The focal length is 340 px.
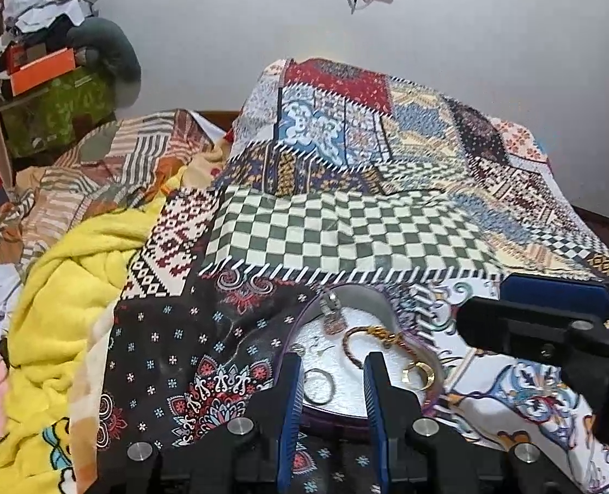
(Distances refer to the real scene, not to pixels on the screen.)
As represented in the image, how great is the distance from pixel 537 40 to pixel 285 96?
1.371m

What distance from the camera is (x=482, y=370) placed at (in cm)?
21.0

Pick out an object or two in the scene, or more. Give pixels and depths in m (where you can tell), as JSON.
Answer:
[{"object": "bedspread", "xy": [352, 234], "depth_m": 0.294}, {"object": "silver pendant", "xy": [333, 313], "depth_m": 0.212}, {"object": "silver ring", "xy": [319, 386]}, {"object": "gold braided bracelet", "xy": [377, 332]}, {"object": "yellow blanket", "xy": [63, 310], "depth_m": 0.268}, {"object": "heart-shaped tin", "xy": [293, 329], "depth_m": 0.192}]

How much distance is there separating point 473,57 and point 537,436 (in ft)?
5.025

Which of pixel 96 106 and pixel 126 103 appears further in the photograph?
pixel 126 103

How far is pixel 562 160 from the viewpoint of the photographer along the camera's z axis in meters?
1.431

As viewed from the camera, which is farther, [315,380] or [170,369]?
[170,369]

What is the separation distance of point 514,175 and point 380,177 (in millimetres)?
364

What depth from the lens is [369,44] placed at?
1219 mm

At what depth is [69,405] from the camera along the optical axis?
0.197 meters

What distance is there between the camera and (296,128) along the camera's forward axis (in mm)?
519

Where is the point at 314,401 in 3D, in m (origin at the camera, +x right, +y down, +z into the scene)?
(0.004, 0.083, 0.167)

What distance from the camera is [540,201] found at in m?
0.566

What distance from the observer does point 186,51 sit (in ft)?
4.118

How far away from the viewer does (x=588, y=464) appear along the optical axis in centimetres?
14.2

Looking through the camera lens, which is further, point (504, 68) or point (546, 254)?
point (504, 68)

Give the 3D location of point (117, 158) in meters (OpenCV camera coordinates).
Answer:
(-0.493, -0.241, 0.763)

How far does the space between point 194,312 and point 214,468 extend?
6.89 inches
